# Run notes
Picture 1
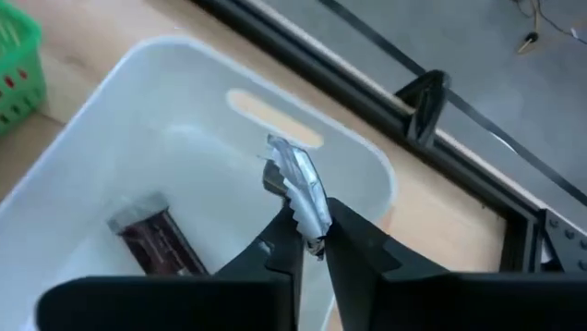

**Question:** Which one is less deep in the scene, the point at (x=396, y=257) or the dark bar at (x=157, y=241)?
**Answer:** Closer: the point at (x=396, y=257)

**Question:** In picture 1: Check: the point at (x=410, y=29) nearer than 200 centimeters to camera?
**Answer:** Yes

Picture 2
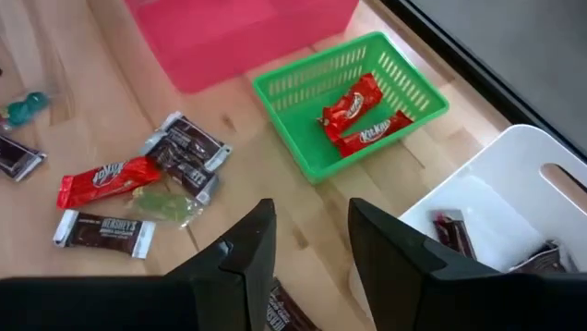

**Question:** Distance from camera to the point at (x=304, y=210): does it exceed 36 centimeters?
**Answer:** No

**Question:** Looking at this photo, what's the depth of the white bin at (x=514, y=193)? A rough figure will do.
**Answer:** About 28 centimeters from the camera.

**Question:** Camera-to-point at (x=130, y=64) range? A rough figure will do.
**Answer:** Approximately 35 centimeters.

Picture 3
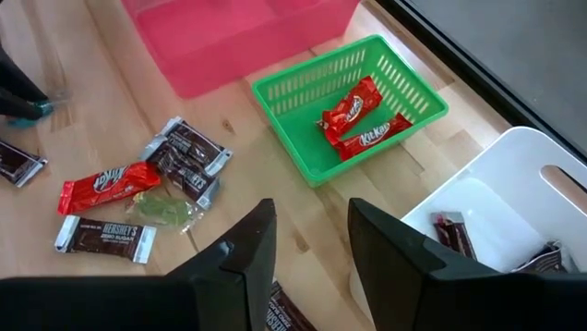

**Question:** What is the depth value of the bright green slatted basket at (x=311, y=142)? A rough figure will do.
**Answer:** It's about 32 centimeters away.

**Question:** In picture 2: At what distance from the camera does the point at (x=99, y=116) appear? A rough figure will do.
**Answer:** I'd say 31 centimeters.

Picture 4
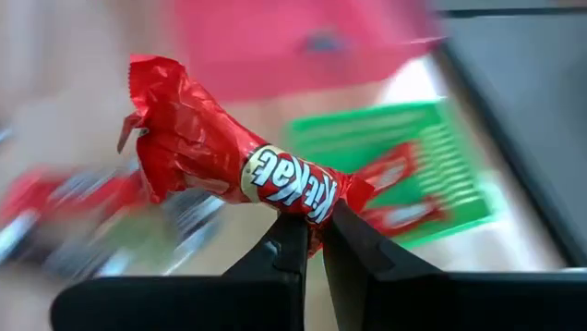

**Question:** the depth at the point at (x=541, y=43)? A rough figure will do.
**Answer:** 197 centimeters, roughly.

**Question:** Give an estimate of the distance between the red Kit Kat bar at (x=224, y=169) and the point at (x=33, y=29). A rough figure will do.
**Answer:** It's about 31 centimeters.

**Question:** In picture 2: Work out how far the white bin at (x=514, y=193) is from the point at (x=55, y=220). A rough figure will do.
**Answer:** Best guess: 42 centimeters.

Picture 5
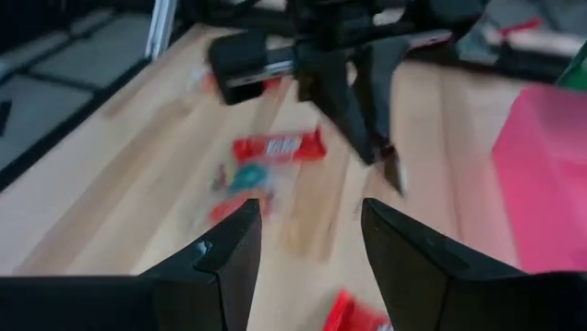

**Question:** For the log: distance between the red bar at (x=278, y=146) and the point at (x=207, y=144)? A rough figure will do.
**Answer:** 7 centimeters

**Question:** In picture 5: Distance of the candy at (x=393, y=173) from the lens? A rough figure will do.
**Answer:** Depth: 19 centimeters.

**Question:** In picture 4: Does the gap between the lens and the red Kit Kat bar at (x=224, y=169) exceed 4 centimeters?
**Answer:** Yes

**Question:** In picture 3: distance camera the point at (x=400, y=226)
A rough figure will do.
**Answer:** 8 centimeters from the camera.

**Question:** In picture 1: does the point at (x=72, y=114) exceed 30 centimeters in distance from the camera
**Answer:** No

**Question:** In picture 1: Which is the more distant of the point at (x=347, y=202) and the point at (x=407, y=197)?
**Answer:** It's the point at (x=407, y=197).

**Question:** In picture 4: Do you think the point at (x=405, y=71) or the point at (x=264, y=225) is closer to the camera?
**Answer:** Should be the point at (x=264, y=225).

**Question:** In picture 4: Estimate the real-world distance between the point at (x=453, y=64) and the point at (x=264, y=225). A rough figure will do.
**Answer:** roughly 30 centimeters

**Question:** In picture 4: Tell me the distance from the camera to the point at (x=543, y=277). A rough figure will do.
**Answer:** I'd estimate 4 centimeters.

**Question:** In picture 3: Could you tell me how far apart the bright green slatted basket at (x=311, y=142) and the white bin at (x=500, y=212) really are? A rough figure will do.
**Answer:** Just about 20 centimeters.

